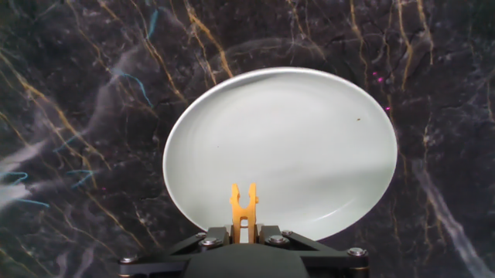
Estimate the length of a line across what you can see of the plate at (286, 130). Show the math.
Real size ≈ 19.0 cm
Edge pixels: (167, 141), (395, 162)
Apparent size = √((395 - 167)² + (162 - 141)²) = 229 px
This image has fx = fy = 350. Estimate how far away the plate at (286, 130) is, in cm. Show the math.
Depth = focal length × real size / apparent size = 350 × 19.0 / 229 = 29.0 cm
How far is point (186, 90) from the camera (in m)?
0.28
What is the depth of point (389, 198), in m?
0.36
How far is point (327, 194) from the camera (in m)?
0.35
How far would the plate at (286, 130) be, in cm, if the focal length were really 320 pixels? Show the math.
Depth = focal length × real size / apparent size = 320 × 19.0 / 229 = 26.6 cm
